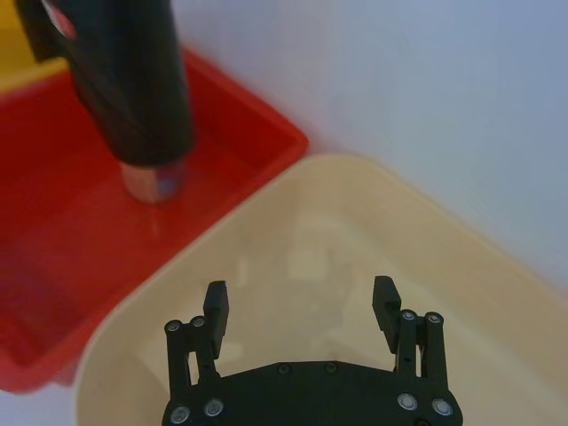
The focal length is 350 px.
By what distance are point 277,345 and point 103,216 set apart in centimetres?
17.0

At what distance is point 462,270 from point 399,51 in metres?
0.167

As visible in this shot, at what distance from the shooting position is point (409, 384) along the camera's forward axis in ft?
0.335

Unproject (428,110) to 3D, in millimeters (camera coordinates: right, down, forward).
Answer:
(97, -69, 235)

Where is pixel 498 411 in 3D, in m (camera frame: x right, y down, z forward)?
(0.155, 0.145, 0.252)

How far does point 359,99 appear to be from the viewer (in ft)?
0.870

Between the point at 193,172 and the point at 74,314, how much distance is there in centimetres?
14.4

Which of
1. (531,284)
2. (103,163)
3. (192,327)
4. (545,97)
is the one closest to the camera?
(192,327)

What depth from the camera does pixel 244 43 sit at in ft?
0.967

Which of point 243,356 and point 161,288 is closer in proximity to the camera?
point 161,288

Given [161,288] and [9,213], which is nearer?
[161,288]

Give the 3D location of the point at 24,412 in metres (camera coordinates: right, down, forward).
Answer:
(-0.159, 0.121, 0.210)

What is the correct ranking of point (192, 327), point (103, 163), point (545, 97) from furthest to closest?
point (103, 163) > point (545, 97) > point (192, 327)

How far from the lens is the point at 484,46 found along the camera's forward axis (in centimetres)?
19.2

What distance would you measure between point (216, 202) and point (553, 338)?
0.915 ft

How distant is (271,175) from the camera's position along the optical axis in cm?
25.0

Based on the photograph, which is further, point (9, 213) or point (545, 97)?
point (9, 213)

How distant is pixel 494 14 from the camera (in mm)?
181

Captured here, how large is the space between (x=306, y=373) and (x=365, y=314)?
0.593 feet

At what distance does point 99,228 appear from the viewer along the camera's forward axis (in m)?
0.272

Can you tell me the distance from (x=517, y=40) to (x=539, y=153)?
0.066 meters

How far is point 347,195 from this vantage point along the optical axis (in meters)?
0.286

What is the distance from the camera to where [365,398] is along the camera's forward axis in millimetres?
98
